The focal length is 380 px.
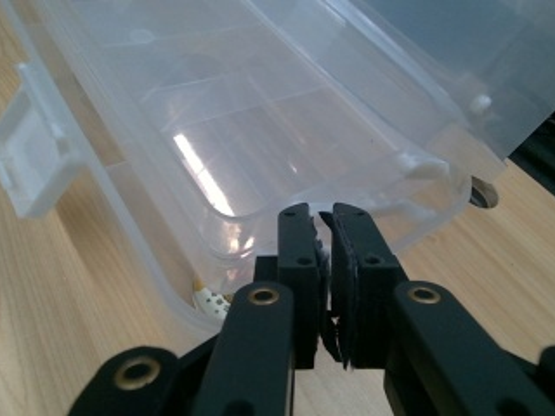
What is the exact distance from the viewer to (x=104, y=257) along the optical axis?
0.826 ft

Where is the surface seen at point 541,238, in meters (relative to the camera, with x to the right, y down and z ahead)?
(0.253, 0.029, 0.350)

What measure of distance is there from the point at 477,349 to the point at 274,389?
0.032 metres

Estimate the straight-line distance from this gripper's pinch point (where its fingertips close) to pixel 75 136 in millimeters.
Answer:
136

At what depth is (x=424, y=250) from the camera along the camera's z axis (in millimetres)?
312

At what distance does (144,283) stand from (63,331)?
51mm

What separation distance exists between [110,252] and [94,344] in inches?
2.39

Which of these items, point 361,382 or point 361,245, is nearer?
point 361,245

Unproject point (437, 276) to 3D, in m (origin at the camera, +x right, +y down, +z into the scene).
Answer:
(0.129, 0.055, 0.298)

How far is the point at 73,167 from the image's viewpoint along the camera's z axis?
19.0 cm

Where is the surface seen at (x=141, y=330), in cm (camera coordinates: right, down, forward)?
(-8.2, 7.3, 22.9)

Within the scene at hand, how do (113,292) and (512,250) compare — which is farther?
(512,250)

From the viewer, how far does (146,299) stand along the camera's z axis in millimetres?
240

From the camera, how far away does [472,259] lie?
0.317 metres

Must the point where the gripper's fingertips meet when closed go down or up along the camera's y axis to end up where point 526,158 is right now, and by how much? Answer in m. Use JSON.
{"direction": "up", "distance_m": 0.219}

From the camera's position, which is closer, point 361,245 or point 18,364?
point 361,245

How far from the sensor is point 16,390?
19.9 cm

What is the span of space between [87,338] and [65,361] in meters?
0.015

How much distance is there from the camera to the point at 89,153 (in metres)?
0.177

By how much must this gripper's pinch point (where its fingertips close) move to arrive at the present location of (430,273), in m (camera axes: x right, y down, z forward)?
(0.111, 0.046, 0.187)

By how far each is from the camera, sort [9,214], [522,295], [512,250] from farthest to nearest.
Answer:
1. [512,250]
2. [522,295]
3. [9,214]

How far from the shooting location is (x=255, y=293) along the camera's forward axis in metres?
0.073

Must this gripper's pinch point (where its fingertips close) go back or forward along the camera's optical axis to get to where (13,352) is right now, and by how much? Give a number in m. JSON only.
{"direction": "forward", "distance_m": 0.097}

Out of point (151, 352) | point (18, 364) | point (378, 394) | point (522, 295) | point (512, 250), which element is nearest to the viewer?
point (151, 352)

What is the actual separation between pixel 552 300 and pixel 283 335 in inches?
13.41

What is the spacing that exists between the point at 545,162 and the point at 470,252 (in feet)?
5.363

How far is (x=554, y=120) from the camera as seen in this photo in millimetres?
1770
